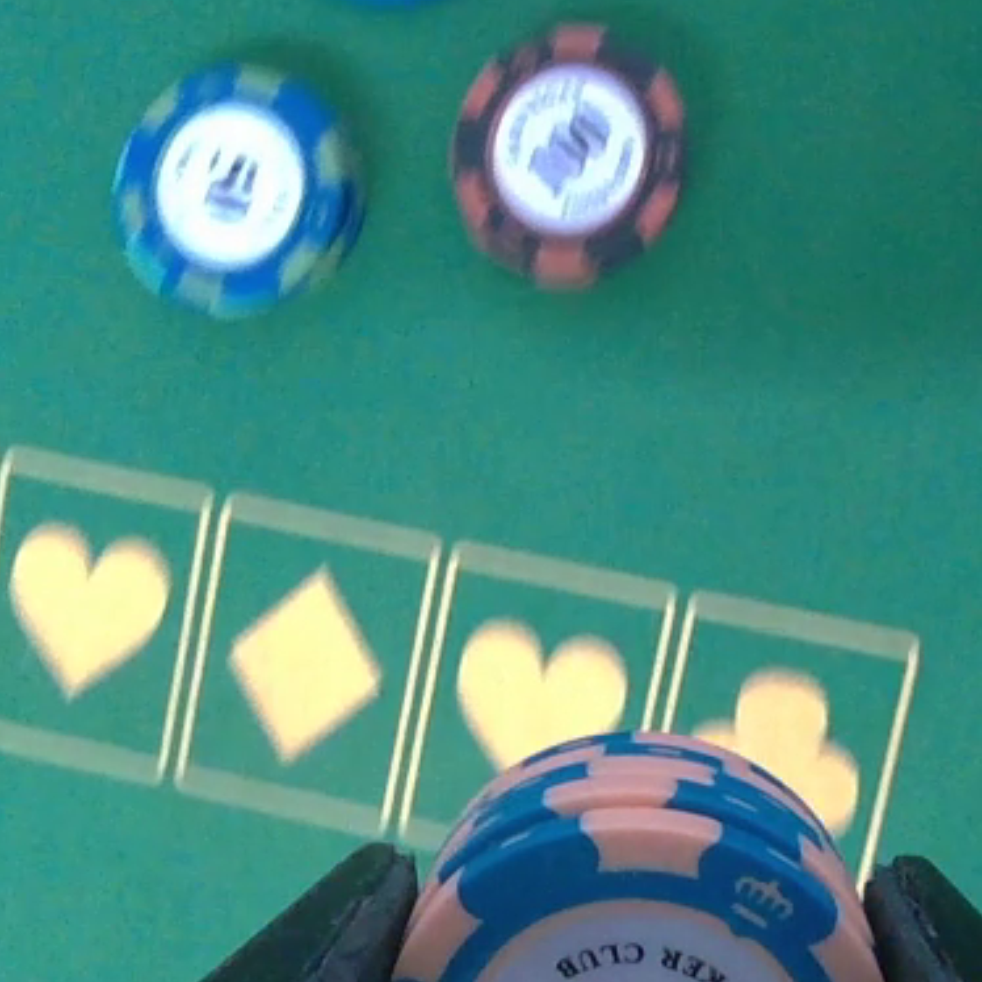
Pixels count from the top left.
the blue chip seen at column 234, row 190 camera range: 0.178 m
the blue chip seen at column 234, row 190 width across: 0.043 m
